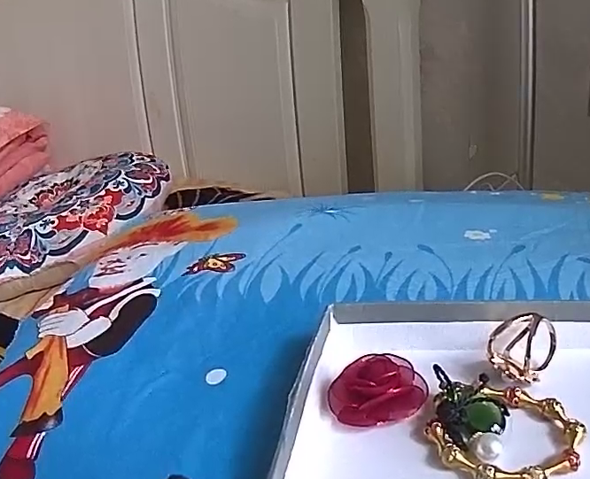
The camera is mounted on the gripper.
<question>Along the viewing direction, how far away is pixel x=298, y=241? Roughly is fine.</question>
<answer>18 in.</answer>
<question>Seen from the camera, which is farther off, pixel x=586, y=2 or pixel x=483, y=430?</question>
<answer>Pixel x=586, y=2.</answer>
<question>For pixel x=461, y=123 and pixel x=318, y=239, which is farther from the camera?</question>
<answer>Pixel x=461, y=123.</answer>
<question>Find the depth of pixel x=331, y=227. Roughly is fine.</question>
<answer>18 in.</answer>
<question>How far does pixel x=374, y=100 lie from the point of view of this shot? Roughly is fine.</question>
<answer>32 in.</answer>
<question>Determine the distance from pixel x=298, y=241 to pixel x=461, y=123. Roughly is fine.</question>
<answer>19 in.</answer>
